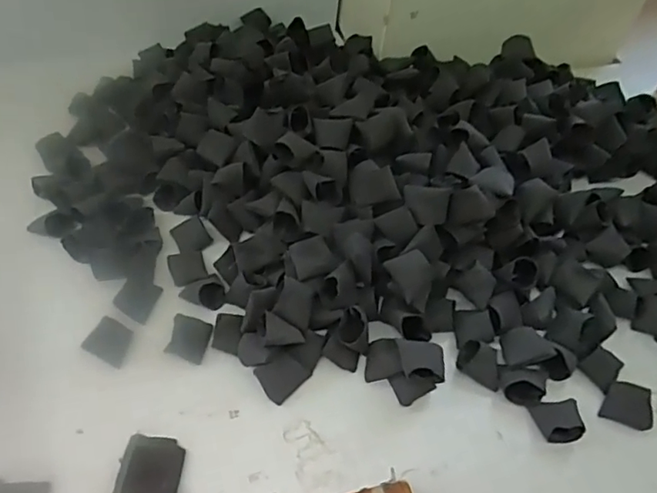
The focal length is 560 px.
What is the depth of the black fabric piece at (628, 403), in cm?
49.2
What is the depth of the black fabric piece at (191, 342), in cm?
51.6
